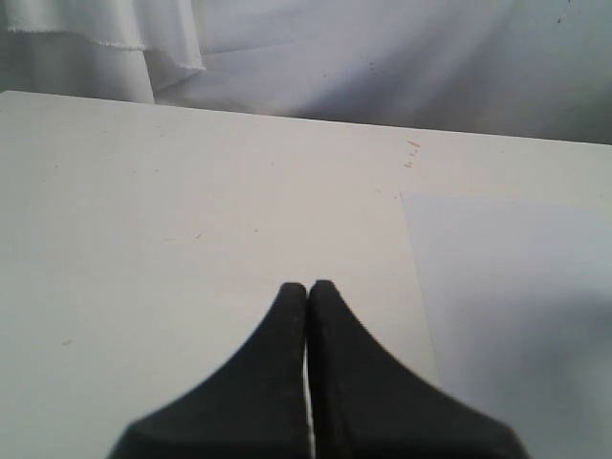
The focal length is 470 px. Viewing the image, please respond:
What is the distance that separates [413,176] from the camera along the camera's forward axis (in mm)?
589

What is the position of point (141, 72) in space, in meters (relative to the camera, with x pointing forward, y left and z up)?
(0.817, 0.281, 0.235)

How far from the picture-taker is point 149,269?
411mm

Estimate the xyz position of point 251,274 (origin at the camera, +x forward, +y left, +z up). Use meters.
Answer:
(0.412, 0.047, -0.058)

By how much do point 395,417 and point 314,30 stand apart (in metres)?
0.825

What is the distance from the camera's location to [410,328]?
1.225ft

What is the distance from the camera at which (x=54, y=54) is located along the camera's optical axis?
0.804 metres

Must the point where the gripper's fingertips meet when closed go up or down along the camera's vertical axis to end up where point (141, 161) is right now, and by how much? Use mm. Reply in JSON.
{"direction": "up", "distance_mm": 89}

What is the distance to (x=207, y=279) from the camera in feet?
1.325

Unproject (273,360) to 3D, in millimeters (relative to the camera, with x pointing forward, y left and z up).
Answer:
(79, 5, -25)

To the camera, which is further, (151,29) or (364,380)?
(151,29)

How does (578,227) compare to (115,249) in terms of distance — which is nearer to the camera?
(115,249)

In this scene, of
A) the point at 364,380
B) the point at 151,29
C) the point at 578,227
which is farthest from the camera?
the point at 151,29

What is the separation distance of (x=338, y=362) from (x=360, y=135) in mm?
625

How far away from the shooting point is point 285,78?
862 millimetres

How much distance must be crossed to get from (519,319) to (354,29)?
23.02 inches

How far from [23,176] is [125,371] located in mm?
315

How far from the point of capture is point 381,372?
75 mm

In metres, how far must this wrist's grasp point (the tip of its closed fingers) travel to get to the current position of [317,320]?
0.026

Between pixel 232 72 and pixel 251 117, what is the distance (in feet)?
0.645

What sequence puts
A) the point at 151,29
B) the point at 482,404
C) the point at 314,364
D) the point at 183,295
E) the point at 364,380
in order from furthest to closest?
the point at 151,29, the point at 183,295, the point at 482,404, the point at 314,364, the point at 364,380

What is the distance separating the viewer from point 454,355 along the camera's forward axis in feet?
1.165

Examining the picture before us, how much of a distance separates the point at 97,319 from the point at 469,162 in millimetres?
489

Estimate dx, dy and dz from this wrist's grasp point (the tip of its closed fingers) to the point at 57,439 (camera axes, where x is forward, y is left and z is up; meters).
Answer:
(0.163, 0.148, -0.106)

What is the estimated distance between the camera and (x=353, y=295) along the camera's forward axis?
400mm

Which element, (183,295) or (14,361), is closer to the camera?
(14,361)

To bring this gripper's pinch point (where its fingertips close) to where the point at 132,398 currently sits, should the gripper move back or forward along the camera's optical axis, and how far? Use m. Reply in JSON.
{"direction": "forward", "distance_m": 0.188}
